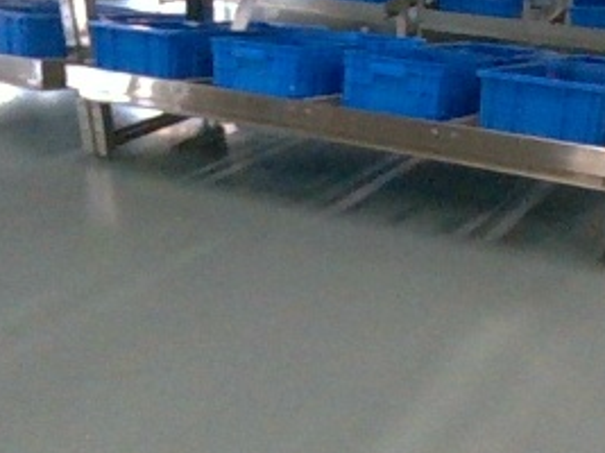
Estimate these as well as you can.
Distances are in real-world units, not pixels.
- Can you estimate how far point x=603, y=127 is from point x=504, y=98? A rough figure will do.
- 0.3 meters
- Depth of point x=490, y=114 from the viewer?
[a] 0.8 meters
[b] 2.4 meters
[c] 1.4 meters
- b
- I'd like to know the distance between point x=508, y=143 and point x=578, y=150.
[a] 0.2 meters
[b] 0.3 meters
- a
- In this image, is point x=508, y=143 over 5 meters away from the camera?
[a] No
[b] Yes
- a
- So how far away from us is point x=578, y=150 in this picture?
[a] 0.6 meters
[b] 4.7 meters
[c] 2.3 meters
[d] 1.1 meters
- c
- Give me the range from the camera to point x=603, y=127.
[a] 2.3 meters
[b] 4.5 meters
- a
